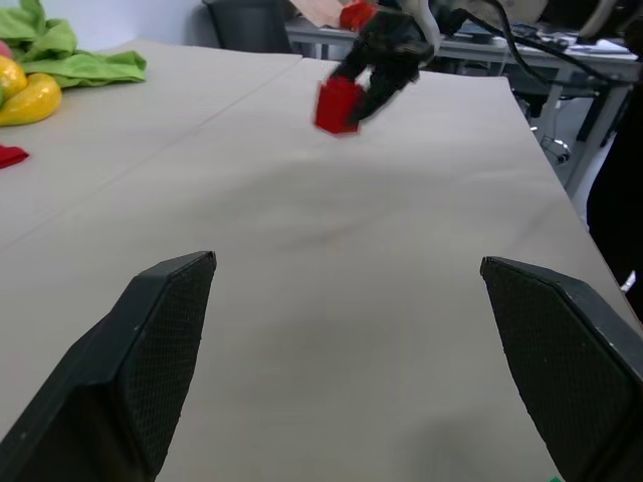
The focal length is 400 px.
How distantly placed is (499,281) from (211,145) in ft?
1.290

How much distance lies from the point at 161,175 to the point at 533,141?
42.9 centimetres

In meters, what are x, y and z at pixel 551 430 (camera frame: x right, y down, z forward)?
(0.041, 0.034, 0.070)

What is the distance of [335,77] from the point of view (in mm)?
322

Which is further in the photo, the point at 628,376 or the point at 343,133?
the point at 343,133

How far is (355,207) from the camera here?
0.327 m

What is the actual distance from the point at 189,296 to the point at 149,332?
0.062ft

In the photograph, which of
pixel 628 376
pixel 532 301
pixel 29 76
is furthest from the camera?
pixel 29 76

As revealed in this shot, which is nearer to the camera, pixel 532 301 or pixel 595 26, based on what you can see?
pixel 532 301

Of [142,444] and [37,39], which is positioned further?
[37,39]

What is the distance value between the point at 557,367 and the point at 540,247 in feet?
0.832

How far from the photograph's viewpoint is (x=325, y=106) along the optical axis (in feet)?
1.070

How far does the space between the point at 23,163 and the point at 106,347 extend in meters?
0.427

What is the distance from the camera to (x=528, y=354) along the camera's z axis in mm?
78

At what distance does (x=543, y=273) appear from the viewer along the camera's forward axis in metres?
0.081

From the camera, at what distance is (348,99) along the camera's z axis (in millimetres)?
317

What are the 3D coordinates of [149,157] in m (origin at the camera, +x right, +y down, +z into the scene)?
(-0.175, -0.087, 0.402)

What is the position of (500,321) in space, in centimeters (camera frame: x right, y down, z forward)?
(4.2, 1.8, 9.2)

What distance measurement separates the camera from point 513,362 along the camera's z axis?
3.31 inches

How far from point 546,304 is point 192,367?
0.236 feet

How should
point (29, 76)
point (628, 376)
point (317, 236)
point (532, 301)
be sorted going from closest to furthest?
point (628, 376), point (532, 301), point (317, 236), point (29, 76)

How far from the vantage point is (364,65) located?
0.322 meters

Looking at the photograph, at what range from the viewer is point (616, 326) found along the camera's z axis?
0.064 meters
